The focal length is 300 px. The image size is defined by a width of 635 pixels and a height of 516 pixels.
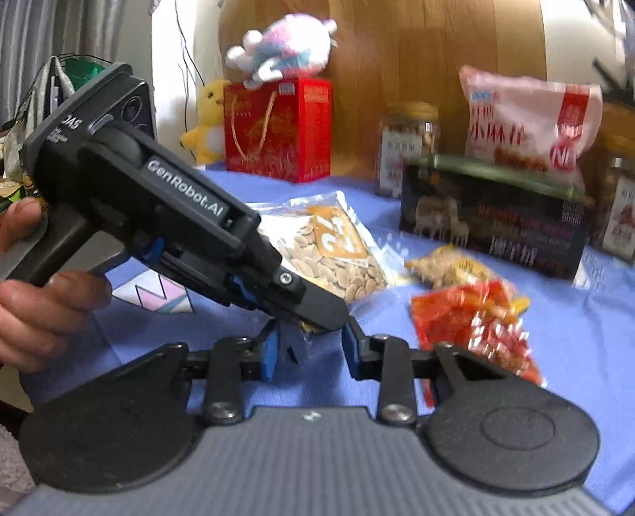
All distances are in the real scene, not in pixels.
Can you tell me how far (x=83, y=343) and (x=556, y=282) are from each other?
404mm

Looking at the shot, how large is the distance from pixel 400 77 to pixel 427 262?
15.71 inches

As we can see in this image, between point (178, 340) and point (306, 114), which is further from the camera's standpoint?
point (306, 114)

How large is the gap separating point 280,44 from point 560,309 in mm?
525

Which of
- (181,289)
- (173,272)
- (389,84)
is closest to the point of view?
(173,272)

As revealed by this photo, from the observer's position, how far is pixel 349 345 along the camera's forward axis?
11.0 centimetres

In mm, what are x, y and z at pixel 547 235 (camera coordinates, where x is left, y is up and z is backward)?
(-219, 18, -208)

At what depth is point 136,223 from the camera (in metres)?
0.12

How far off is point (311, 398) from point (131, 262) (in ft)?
0.78

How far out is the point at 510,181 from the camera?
21.8 cm

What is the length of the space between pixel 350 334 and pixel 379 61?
0.53 meters

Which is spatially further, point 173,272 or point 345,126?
point 345,126

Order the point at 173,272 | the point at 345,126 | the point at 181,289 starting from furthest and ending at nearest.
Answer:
the point at 345,126 → the point at 181,289 → the point at 173,272

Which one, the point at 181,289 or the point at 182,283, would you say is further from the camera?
the point at 181,289

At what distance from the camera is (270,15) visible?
52.0 cm

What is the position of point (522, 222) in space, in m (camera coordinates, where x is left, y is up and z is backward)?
(-0.196, 0.031, -0.222)

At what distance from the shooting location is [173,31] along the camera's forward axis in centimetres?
63.0

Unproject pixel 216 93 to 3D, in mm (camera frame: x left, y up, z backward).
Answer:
(208, 357, -562)

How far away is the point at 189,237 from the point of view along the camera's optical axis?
11.1 cm

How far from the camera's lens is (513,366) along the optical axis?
129 mm

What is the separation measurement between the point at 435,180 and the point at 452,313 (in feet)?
0.48

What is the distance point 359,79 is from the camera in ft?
1.62

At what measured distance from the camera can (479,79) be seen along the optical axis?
34.4cm
